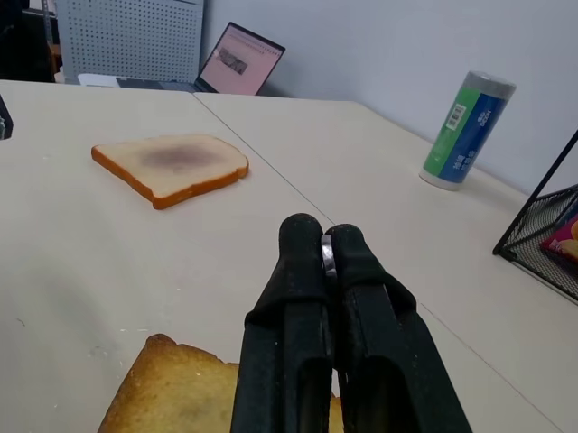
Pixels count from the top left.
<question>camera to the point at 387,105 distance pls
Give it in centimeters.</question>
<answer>approximately 74 centimeters</answer>
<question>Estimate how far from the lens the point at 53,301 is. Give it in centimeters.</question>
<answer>approximately 20 centimeters</answer>
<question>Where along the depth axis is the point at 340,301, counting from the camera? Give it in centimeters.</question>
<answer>approximately 7 centimeters</answer>
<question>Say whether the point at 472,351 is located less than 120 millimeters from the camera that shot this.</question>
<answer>no</answer>
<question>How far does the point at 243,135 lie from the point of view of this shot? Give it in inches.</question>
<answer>approximately 19 inches</answer>
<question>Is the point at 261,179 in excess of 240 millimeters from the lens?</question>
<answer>yes</answer>
